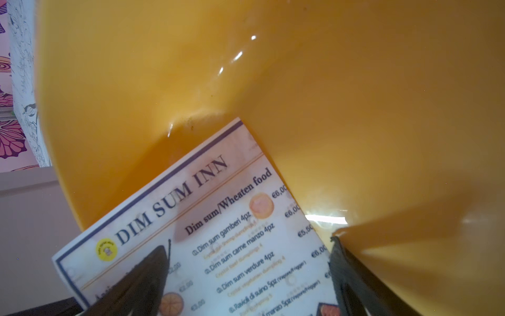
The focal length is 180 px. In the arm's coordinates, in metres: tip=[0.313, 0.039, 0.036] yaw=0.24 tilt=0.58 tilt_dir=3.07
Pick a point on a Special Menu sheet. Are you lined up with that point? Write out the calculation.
Special Menu sheet: at (250, 258)
Where the gripper would land: (250, 253)
Gap right in the picture ≈ -0.001 m
Gap up in the picture ≈ -0.004 m
Picture right, in the arm's axes = (cos(yaw), sin(yaw)) = (cos(0.24), sin(0.24)) = (0.971, 0.238)
Picture up, in the arm's axes = (-sin(yaw), cos(yaw)) = (-0.238, 0.971)
Move = gap right × picture right + gap up × picture up = -0.001 × (0.971, 0.238) + (-0.004) × (-0.238, 0.971) = (0.000, -0.004) m
Target = tip + move = (0.313, 0.039) + (0.000, -0.004) = (0.313, 0.035) m
Distance to move = √(0.000² + (-0.004)²) = 0.004 m
Lined up (within 0.02 m)? 0.004 < 0.02, so yes
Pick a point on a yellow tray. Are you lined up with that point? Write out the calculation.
Yellow tray: at (363, 89)
Where the gripper would land: (250, 253)
Gap right in the picture ≈ 0.039 m
Gap up in the picture ≈ 0.079 m
Picture right, in the arm's axes = (cos(yaw), sin(yaw)) = (cos(0.24), sin(0.24)) = (0.971, 0.238)
Picture up, in the arm's axes = (-sin(yaw), cos(yaw)) = (-0.238, 0.971)
Move = gap right × picture right + gap up × picture up = 0.039 × (0.971, 0.238) + 0.079 × (-0.238, 0.971) = (0.019, 0.086) m
Target = tip + move = (0.313, 0.039) + (0.019, 0.086) = (0.332, 0.125) m
Distance to move = √(0.019² + 0.086²) = 0.088 m
Lined up (within 0.02 m)? 0.088 ≥ 0.02, so no
